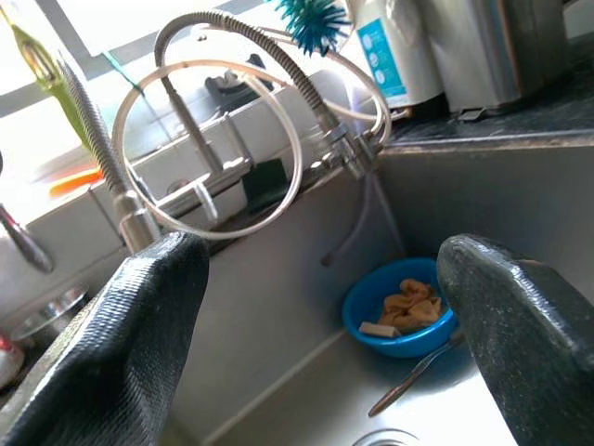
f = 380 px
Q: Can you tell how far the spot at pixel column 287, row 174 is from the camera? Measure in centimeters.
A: 54.4 cm.
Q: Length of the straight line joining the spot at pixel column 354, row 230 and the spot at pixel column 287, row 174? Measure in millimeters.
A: 132 mm.
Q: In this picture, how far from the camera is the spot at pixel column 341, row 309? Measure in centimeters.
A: 57.2 cm.
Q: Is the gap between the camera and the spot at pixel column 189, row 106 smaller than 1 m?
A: Yes.
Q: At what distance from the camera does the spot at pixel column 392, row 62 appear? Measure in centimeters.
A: 49.6 cm.
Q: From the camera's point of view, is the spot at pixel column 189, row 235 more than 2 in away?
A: Yes.
